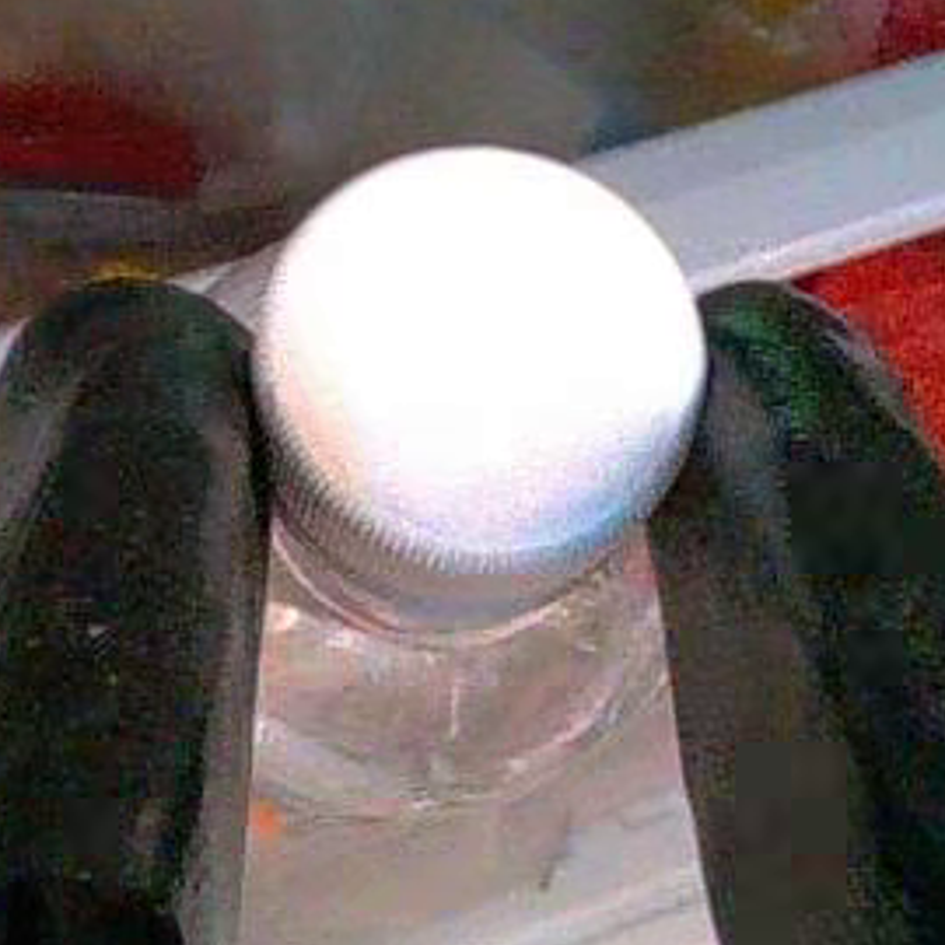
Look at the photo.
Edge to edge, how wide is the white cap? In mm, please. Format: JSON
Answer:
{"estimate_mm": 28}
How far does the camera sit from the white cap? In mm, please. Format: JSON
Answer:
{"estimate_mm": 89}
